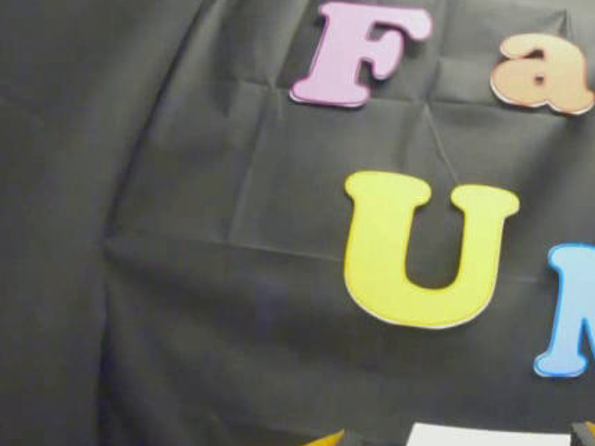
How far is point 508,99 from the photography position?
35.27 inches

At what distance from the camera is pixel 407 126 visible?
92.9 centimetres

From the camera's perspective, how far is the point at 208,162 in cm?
94.6

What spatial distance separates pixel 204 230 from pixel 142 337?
28.1 centimetres

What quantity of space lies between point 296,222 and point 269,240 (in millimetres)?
66

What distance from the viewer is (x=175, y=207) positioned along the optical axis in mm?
924

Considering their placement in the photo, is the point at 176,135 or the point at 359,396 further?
the point at 176,135

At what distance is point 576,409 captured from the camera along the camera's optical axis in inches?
27.35

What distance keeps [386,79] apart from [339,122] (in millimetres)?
171

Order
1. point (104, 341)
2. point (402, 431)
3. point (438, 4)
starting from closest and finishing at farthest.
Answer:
point (402, 431) < point (104, 341) < point (438, 4)

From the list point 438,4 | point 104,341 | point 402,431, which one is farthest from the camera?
point 438,4

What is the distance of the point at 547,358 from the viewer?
729 millimetres

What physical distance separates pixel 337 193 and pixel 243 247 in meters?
0.226

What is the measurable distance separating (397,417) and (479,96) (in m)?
0.813

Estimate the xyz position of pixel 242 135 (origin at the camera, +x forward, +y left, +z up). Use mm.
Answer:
(964, 131, 215)

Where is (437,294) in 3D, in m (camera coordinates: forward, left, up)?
(0.798, -0.261, -0.155)

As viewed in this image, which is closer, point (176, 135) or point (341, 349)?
point (341, 349)

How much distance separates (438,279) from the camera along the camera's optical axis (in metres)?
0.819

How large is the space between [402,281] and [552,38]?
81.8 cm

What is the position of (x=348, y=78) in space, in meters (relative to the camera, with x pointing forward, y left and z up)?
(0.983, -0.099, 0.381)

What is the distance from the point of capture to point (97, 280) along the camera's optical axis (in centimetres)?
87.3

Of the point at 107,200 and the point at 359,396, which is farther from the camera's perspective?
the point at 107,200

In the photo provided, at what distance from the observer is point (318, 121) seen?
95.7 centimetres
